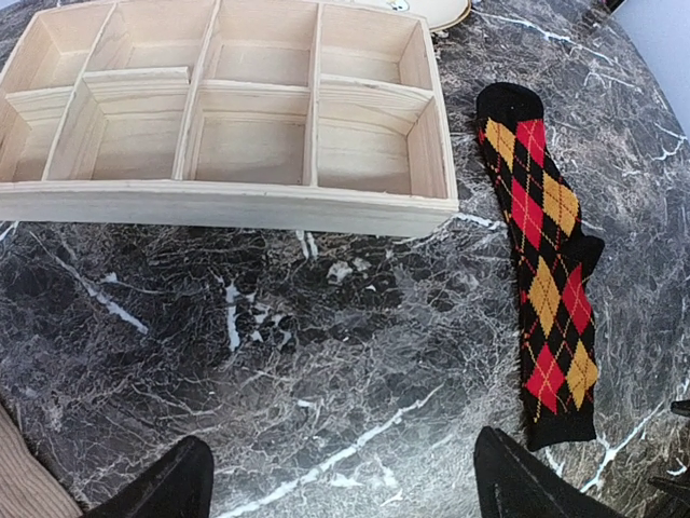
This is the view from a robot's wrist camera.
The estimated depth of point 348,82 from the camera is 20.1cm.
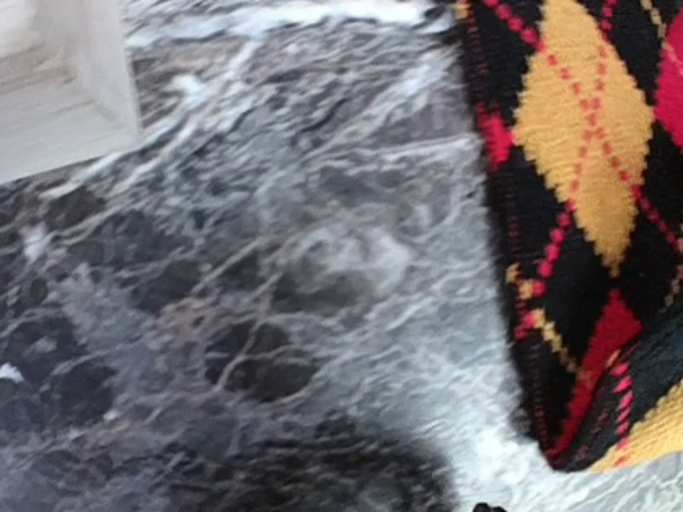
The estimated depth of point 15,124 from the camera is 5.8cm.
